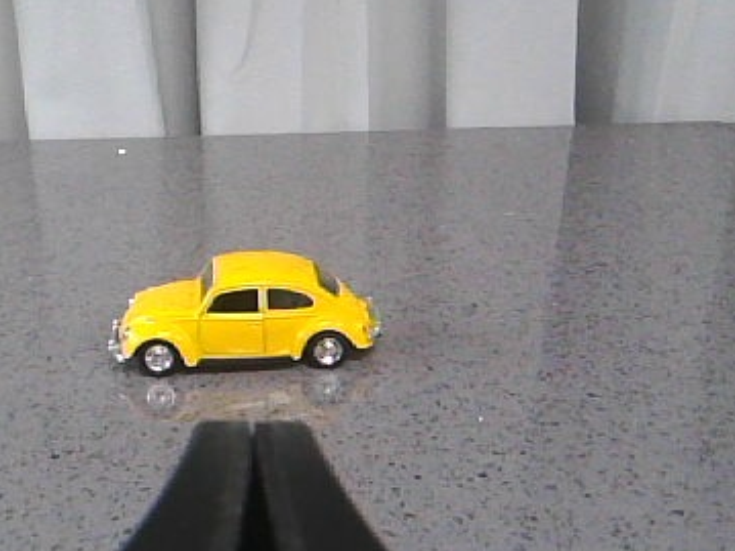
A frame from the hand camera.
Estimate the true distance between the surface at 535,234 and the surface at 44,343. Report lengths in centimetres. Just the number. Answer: 27
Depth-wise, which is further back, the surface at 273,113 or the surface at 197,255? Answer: surface at 273,113
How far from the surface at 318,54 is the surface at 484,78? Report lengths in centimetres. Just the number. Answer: 12
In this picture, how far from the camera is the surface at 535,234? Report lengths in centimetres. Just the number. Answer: 56
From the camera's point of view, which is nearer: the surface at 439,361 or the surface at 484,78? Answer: surface at 439,361
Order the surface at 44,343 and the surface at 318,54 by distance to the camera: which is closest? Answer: surface at 44,343
